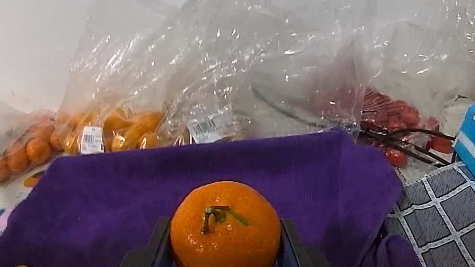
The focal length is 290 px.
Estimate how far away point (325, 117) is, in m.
0.276
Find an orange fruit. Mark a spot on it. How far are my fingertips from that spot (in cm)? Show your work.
Where the fingertips would meet: at (227, 232), depth ≈ 12.9 cm
Orange fruit: at (223, 228), depth ≈ 9.6 cm
Ahead = object depth - fingertip depth = 9.6 - 12.9 = -3.3 cm
Right of the fingertips ≈ -0.2 cm
Down from the fingertips ≈ -1.1 cm
Total distance = sqrt(ahead^2 + right^2 + down^2) = sqrt((-3.3)^2 + (-0.2)^2 + (-1.1)^2) = 3.5 cm
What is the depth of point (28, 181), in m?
0.345
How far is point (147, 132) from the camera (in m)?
0.342
